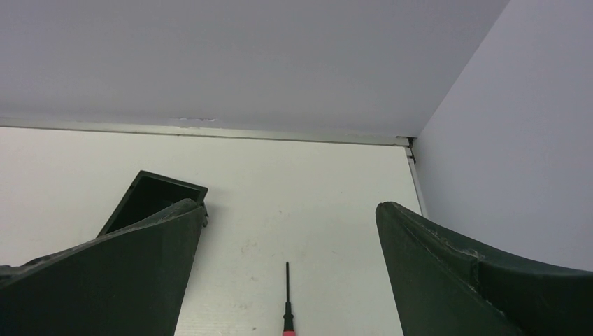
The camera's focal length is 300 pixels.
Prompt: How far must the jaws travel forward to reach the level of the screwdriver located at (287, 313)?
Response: 4.5 centimetres

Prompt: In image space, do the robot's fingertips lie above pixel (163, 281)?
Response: yes

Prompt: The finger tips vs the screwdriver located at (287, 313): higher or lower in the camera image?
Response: higher

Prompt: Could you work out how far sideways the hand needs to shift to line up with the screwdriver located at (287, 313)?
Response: 0.8 centimetres left

